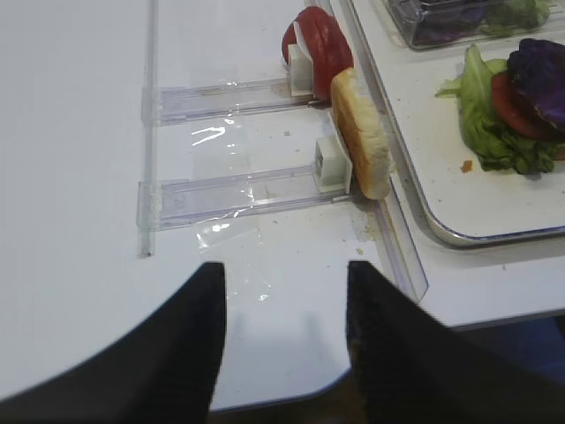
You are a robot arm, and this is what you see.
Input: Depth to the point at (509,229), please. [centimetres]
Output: It's roughly 34.1 cm from the lens.
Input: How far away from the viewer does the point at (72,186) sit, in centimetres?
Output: 38.9 cm from the camera.
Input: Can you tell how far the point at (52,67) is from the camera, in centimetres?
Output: Roughly 47.3 cm from the viewpoint.
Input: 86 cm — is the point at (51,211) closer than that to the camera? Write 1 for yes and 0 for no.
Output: 1
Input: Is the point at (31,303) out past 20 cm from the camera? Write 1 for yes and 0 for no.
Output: 1
